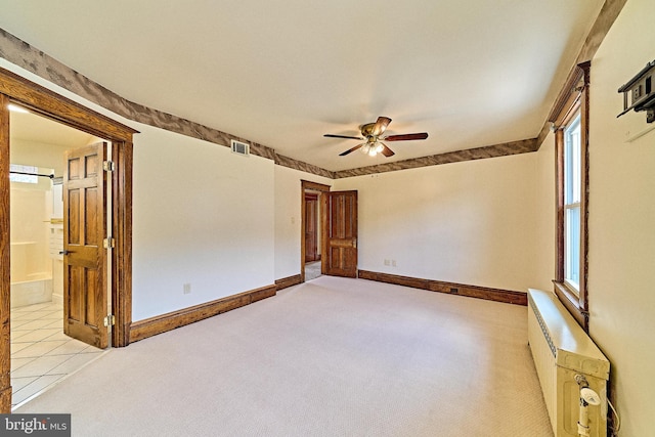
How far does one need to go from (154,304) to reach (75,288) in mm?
837

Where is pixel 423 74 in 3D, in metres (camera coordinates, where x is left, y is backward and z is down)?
(-0.82, -2.05, -1.24)

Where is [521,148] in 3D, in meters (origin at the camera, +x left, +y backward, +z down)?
(-3.10, -3.80, -1.11)

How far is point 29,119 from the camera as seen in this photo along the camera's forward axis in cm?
290

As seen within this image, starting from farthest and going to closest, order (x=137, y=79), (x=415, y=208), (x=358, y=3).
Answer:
1. (x=415, y=208)
2. (x=137, y=79)
3. (x=358, y=3)

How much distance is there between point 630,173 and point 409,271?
398cm

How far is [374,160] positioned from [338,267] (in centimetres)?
266

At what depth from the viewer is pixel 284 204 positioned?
480 cm

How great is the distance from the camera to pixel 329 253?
19.5 ft

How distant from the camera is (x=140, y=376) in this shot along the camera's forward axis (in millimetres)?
2012

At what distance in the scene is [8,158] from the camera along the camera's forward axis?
156 cm

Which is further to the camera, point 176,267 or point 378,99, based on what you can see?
point 176,267

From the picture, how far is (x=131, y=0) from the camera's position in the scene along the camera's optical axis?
137cm

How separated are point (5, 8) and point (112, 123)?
39.3 inches

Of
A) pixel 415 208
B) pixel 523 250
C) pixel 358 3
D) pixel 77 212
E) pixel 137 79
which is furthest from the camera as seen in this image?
pixel 415 208

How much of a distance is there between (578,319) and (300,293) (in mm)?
3618

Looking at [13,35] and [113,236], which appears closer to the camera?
[13,35]

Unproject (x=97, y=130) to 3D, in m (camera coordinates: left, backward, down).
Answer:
(2.17, -2.25, -0.83)

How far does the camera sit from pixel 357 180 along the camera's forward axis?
5680mm

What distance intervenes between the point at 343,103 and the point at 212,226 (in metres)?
2.41

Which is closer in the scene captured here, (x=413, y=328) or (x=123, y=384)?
(x=123, y=384)

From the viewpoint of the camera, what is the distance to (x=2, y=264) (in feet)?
4.96

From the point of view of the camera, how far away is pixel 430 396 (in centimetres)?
180
